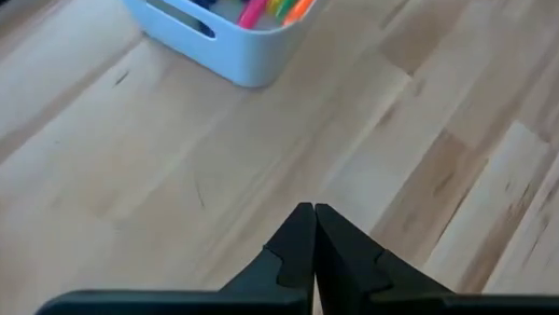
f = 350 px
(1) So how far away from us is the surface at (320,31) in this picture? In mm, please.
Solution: 287
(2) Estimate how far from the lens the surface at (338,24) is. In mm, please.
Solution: 291
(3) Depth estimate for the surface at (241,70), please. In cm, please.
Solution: 24.1
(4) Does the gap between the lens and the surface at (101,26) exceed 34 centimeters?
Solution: nope
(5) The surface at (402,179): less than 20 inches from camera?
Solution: yep
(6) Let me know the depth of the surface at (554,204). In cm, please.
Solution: 26.4
